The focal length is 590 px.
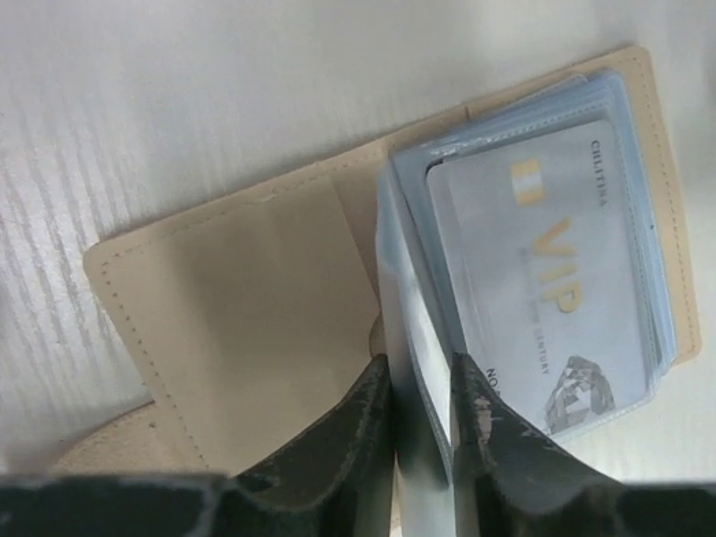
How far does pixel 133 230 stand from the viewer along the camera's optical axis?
0.15 meters

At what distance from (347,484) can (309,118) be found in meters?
0.10

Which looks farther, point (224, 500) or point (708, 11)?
point (708, 11)

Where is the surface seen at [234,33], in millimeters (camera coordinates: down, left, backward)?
(-54, 28, -143)

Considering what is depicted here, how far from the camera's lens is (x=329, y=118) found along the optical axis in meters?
0.15

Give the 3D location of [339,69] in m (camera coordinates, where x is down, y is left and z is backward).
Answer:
(-0.049, 0.004, -0.150)

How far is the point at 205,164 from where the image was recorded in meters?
0.15

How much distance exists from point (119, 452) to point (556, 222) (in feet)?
0.43

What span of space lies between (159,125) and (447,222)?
0.07 meters

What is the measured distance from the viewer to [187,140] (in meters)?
0.14

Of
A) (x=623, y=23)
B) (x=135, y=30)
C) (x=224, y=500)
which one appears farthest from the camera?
(x=623, y=23)

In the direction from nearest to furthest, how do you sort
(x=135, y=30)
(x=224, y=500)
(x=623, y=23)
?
(x=224, y=500), (x=135, y=30), (x=623, y=23)

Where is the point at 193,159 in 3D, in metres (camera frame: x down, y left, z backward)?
(-0.026, 0.038, -0.146)

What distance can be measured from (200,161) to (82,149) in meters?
0.03

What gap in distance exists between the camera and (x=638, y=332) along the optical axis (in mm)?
173

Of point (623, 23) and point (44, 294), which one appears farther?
point (623, 23)

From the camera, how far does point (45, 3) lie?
5.29 inches

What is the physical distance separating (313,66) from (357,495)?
4.39 inches

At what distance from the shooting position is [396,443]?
128 mm

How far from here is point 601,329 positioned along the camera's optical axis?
0.17 meters

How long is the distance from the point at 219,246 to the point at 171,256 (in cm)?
1.1

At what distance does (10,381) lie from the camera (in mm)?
145
